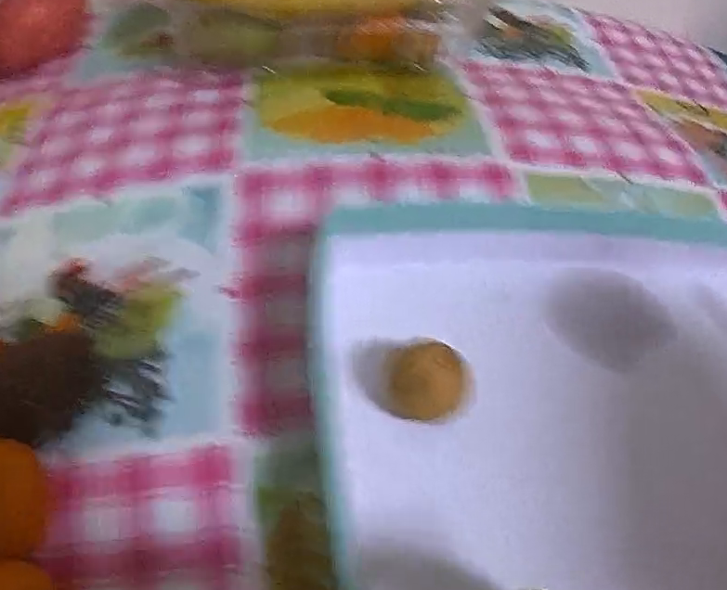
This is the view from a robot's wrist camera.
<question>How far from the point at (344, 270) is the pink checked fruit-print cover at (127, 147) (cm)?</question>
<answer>13.6 cm</answer>
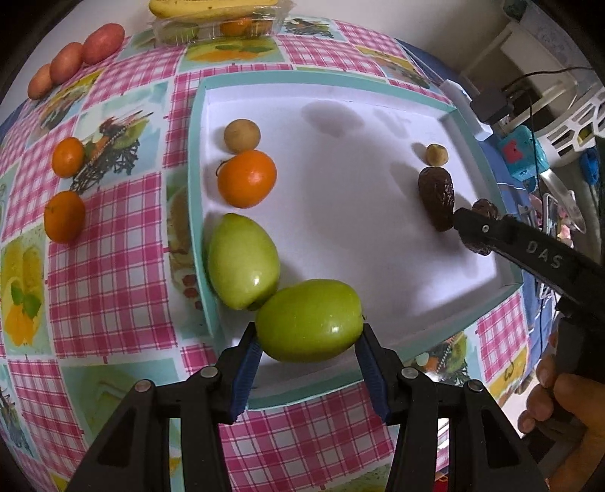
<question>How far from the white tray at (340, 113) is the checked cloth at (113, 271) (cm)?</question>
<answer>22.3 cm</answer>
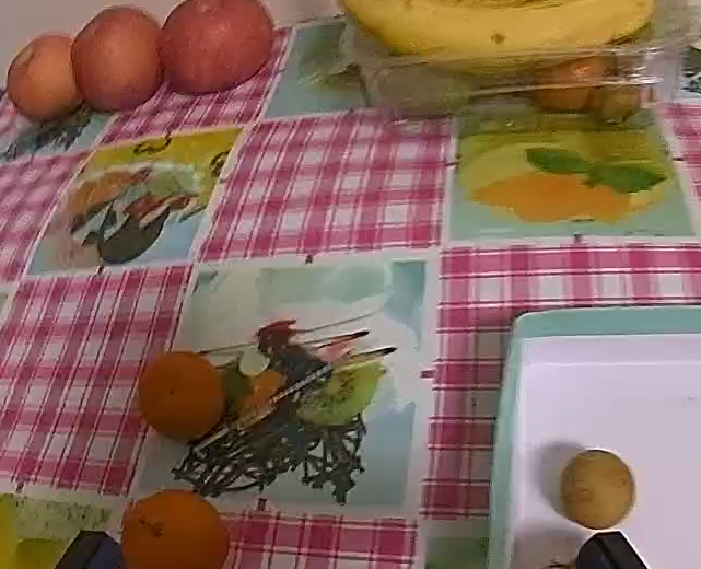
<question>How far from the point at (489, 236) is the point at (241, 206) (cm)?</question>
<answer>13.3 cm</answer>
